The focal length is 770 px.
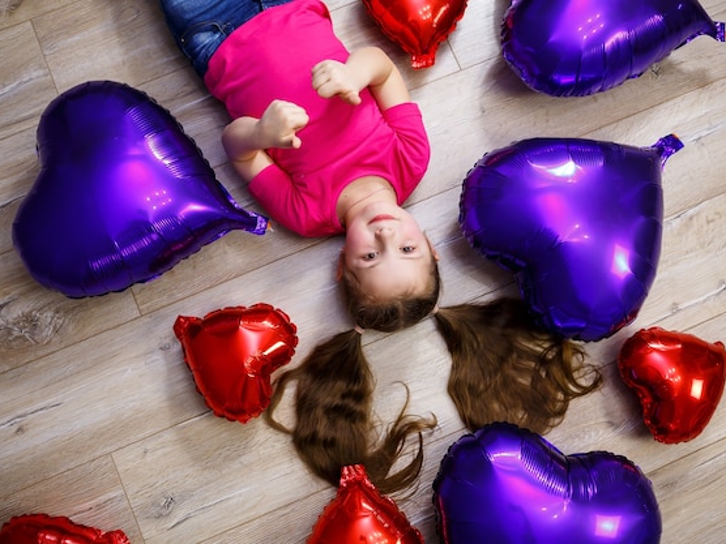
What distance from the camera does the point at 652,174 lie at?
4.30 ft

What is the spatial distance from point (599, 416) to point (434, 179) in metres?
0.53

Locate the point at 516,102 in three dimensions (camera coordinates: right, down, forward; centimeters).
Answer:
(29, -32, 146)

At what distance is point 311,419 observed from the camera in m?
1.36

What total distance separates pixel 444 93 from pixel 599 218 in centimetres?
40

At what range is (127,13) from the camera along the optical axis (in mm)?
1425

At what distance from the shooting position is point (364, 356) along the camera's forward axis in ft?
4.56

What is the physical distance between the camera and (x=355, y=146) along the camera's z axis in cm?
132

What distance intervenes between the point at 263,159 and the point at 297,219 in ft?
0.40

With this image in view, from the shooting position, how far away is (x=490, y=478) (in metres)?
1.20

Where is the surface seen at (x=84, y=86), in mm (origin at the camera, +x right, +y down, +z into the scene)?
(-460, -306, 1268)

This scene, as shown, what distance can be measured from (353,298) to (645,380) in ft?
1.71

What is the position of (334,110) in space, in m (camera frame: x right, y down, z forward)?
(-0.05, -0.28, 1.31)

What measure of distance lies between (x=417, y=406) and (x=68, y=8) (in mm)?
977

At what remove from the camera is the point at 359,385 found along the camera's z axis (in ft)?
4.49

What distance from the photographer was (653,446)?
140 centimetres

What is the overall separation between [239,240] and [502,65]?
60 centimetres

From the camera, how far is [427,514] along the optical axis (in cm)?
137
